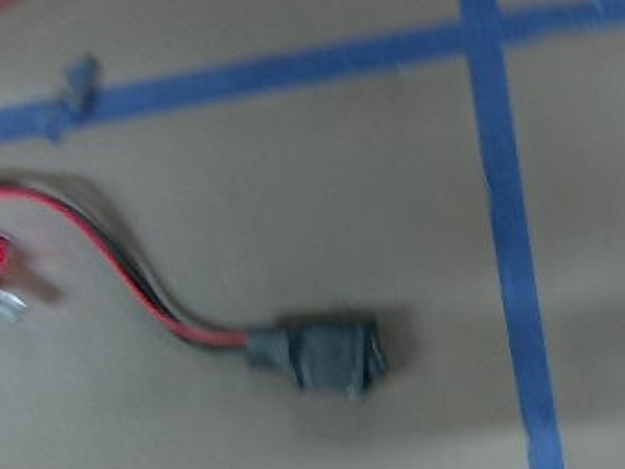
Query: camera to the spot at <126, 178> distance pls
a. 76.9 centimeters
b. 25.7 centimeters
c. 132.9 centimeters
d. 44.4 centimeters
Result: b
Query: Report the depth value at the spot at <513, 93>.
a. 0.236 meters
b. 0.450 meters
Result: a
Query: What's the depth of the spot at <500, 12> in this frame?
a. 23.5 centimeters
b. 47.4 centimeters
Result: a
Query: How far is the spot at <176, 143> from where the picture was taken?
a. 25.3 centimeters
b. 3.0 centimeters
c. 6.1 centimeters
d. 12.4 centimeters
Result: a
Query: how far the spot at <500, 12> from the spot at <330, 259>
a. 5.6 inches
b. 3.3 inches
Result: b
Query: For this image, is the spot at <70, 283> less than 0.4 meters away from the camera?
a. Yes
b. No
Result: a
